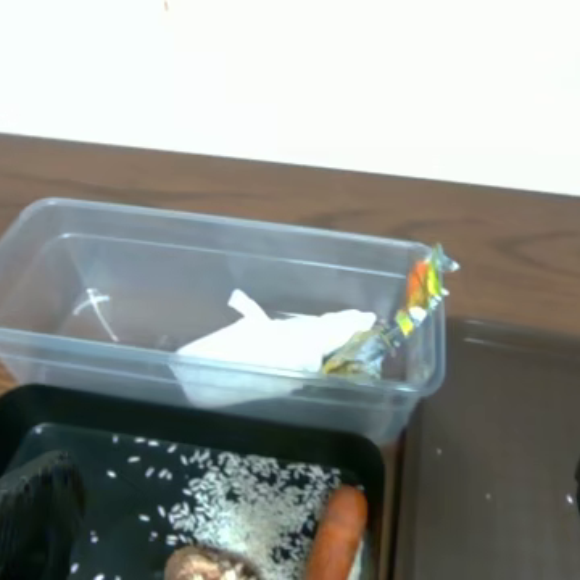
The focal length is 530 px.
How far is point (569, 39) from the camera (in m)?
0.490
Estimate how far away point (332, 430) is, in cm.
35.5
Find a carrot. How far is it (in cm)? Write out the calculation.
Position in the image: (345, 516)
Opposite edges: (318, 530), (360, 542)
Apparent span = √((360 - 318)² + (542 - 530)²) = 44 px
Physical span ≈ 2.7 cm
Depth = focal length × physical span / apparent span = 530 × 2.7 / 44 = 32.5 cm
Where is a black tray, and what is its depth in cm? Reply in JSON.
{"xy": [41, 419], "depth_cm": 37.9}
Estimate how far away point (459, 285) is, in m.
0.510
